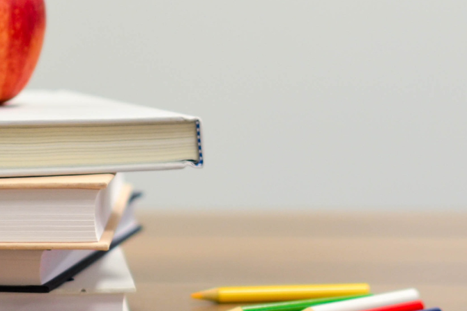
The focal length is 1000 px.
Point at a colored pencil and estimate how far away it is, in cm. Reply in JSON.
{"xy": [280, 292], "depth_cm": 51.5}
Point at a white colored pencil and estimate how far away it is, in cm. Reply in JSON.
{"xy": [355, 305], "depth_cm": 48.4}
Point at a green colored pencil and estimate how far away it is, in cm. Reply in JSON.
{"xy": [276, 309], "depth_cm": 48.9}
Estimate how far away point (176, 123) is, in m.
0.464
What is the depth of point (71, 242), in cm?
44.4
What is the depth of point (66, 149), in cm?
45.9
